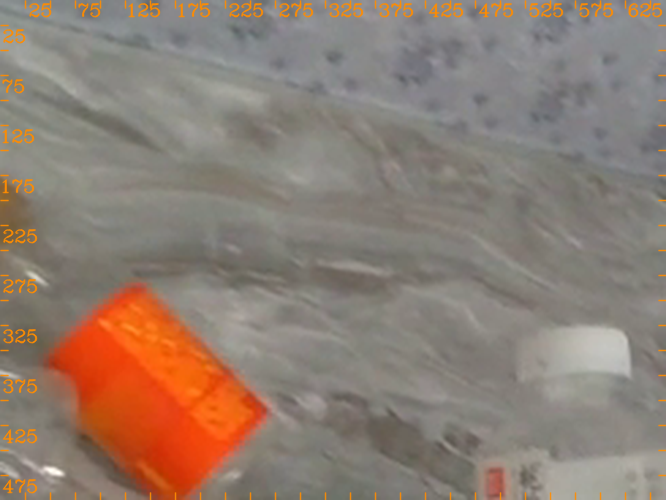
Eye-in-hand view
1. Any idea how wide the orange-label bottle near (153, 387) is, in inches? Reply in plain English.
Something like 3.0 inches.
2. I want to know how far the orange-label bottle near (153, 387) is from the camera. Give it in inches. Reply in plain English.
Estimated at 16.2 inches.
